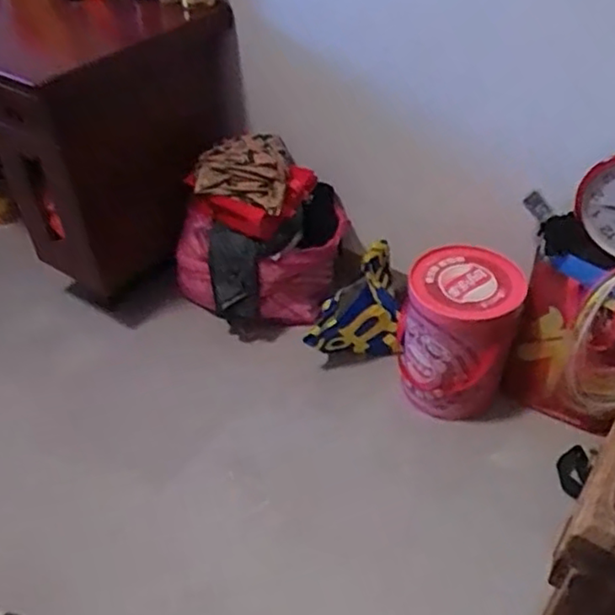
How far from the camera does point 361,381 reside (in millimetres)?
1857

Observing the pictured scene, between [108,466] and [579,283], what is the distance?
1554 mm

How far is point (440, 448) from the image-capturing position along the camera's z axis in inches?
71.93

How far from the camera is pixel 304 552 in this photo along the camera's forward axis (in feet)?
6.354

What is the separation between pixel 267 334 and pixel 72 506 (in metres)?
0.892

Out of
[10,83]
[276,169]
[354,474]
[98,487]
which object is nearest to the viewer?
[10,83]

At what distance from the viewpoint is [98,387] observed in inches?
83.37

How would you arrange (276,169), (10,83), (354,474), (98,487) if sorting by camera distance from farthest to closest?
(98,487) → (354,474) → (276,169) → (10,83)

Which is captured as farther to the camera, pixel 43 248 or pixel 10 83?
pixel 43 248

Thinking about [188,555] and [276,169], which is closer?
[276,169]

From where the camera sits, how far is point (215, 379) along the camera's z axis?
1.988 m

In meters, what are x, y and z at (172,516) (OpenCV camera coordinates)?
(-0.413, 0.639, 2.033)

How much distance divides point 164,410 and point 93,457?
1.070ft

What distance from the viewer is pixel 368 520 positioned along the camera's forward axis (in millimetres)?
1878

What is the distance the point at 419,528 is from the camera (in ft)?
6.003

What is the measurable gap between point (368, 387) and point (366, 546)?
1.466 ft

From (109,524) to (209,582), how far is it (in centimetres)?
40.9

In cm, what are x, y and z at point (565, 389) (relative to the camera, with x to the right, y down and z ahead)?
(59.6, 19.0, 152.6)

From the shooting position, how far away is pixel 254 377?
193.6 cm

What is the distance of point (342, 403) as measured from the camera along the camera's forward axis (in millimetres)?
1889

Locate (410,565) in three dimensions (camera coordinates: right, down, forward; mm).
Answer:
(280, 701, 1802)

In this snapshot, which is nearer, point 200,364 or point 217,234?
point 217,234

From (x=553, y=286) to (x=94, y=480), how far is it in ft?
5.177
